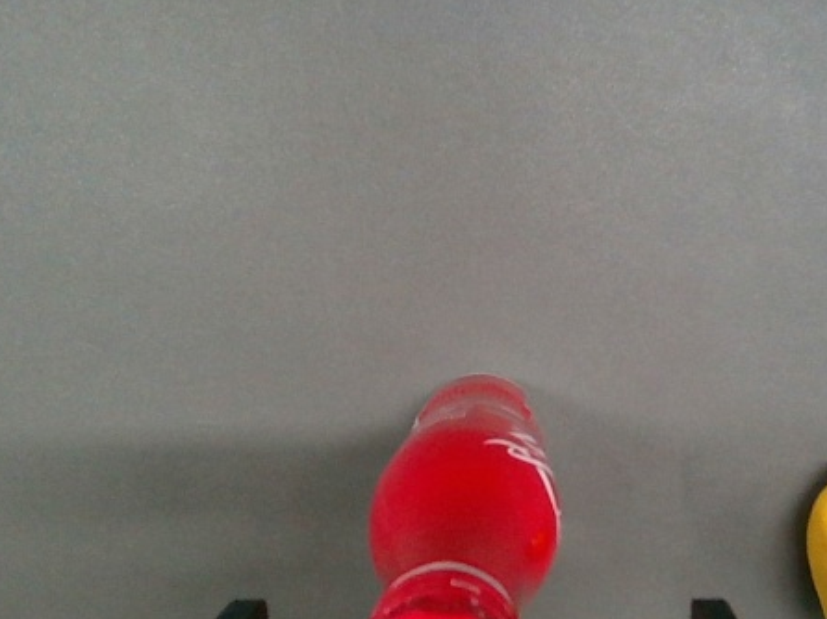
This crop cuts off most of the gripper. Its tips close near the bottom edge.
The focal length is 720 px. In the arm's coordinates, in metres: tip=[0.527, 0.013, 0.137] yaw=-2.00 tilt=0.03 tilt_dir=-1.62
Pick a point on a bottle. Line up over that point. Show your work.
Bottle: at (464, 529)
Where the gripper would land: (471, 613)
Error right in the image ≈ 0.000 m
Error up in the image ≈ 0.022 m
Image right, in the arm's axes = (cos(yaw), sin(yaw)) = (cos(-2.00), sin(-2.00)) = (-0.416, -0.909)
Image up, in the arm's axes = (-sin(yaw), cos(yaw)) = (0.909, -0.416)
Move = error right × image right + error up × image up = 0.000 × (-0.416, -0.909) + 0.022 × (0.909, -0.416) = (0.020, -0.009) m
New position = tip + move = (0.527, 0.013) + (0.020, -0.009) = (0.547, 0.004) m
Length of the move = √(0.020² + (-0.009)²) = 0.022 m
Already lined up (within 0.02 m)? 0.022 ≥ 0.02, so no
